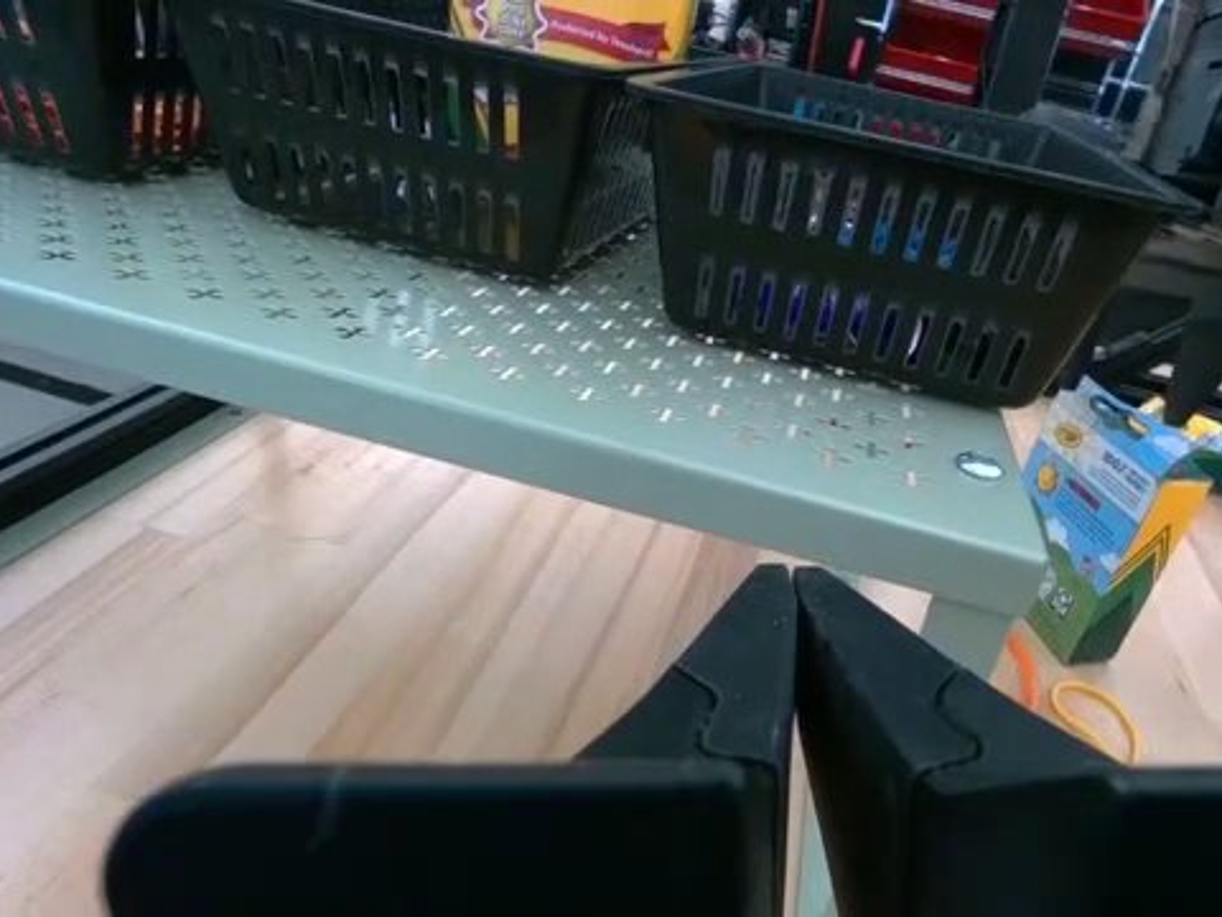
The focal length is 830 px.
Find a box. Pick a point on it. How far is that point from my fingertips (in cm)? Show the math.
Where the fingertips would meet: at (795, 610), depth ≈ 11.0 cm
Box: at (1116, 485), depth ≈ 34.0 cm
Ahead = object depth − fingertip depth = 34.0 − 11.0 = 23.0 cm
Right of the fingertips ≈ 15.4 cm
Down from the fingertips ≈ -1.1 cm
Total distance = √(ahead² + right² + down²) = √(23.0² + 15.4² + (-1.1)²) = 27.7 cm
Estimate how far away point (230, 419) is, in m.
0.408
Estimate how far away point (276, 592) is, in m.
0.310
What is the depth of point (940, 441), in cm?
17.1
